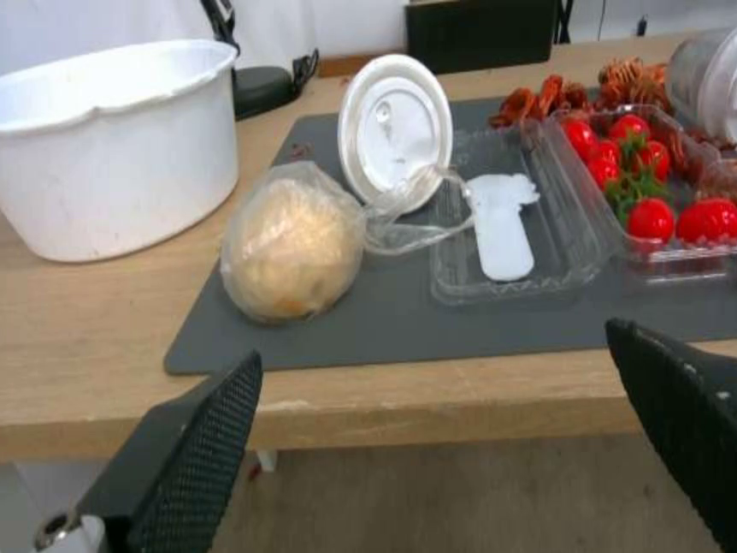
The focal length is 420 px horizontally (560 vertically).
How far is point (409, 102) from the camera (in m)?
0.312
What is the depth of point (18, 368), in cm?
26.4
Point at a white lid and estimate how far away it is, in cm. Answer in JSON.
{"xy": [395, 129], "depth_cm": 31.5}
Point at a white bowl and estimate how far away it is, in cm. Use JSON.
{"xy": [113, 144], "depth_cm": 29.9}
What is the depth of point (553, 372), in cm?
21.6
